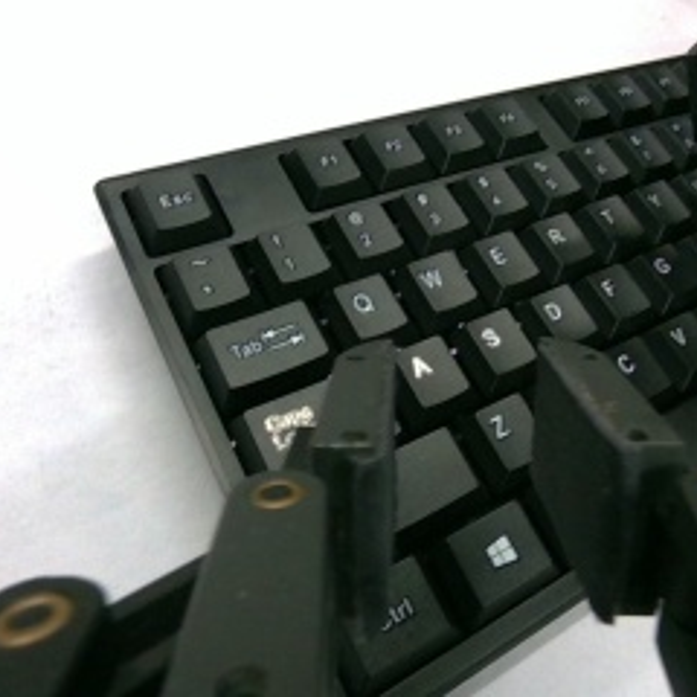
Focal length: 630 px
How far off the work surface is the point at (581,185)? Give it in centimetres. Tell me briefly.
It's 1.9 cm up.
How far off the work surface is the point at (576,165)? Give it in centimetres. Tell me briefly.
It's 2.1 cm up.
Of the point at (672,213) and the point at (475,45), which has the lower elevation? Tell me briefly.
The point at (475,45) is lower.
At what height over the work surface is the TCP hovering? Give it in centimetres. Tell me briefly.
The drop is 3.6 cm.
